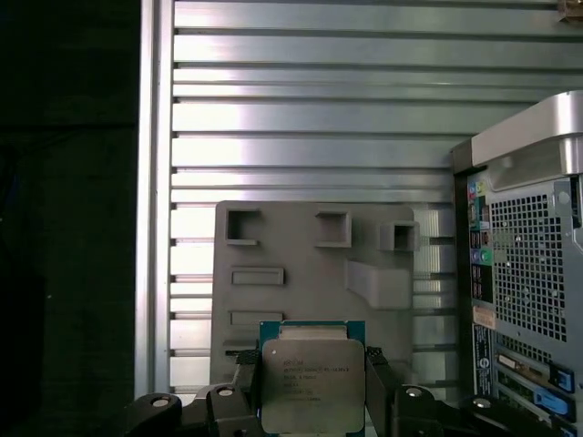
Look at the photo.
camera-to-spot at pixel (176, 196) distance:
0.399 m
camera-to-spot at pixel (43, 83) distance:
1.219 m
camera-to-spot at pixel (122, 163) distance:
1.218 m
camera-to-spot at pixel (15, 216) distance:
1.195 m
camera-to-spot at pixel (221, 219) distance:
0.392 m
